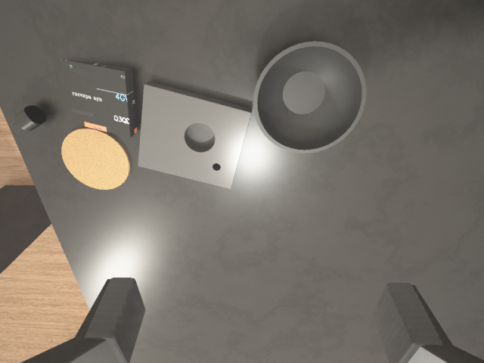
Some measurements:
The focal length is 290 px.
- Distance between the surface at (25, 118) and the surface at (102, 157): 106 millimetres
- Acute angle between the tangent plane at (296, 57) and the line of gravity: 39°
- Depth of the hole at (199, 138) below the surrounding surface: 18 millimetres
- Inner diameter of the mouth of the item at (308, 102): 119 millimetres
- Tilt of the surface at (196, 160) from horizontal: 0°
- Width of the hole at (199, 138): 43 millimetres
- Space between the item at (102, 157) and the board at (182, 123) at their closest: 20 millimetres
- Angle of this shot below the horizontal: 60°
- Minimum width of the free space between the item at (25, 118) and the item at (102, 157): 32 millimetres
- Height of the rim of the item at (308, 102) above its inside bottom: 46 millimetres
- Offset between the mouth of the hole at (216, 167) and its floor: 13 millimetres
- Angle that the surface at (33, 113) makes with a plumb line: 0°
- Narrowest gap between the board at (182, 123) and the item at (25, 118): 138 millimetres
